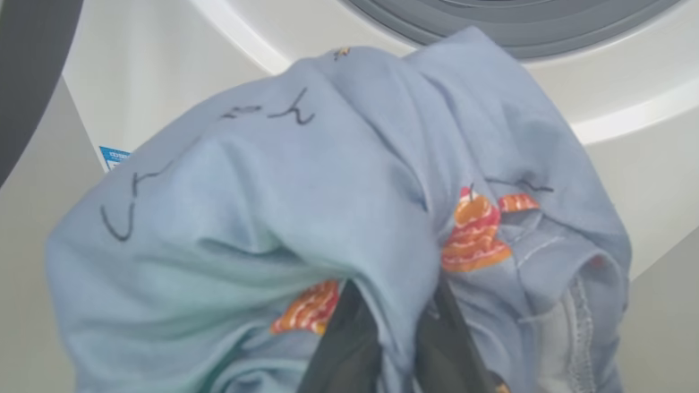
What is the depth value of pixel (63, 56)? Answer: approximately 0.237 m
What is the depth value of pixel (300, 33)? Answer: approximately 0.314 m
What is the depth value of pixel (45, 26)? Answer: approximately 0.218 m
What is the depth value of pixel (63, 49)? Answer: approximately 0.235 m
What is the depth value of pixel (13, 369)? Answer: approximately 0.407 m
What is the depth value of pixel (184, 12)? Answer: approximately 0.296 m
